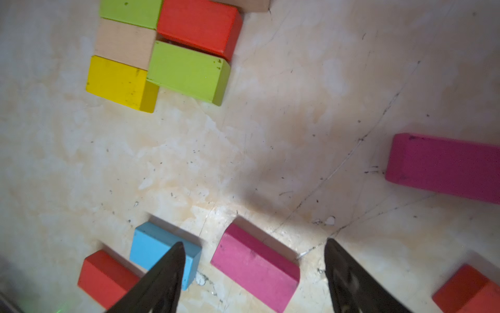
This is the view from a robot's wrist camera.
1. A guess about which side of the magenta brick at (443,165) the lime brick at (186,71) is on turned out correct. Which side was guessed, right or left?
Left
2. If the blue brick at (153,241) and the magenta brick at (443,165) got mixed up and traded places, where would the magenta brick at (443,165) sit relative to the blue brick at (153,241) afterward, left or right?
Left
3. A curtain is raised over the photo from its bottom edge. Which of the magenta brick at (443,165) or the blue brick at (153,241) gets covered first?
The blue brick
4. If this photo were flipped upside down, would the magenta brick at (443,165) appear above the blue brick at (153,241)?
No
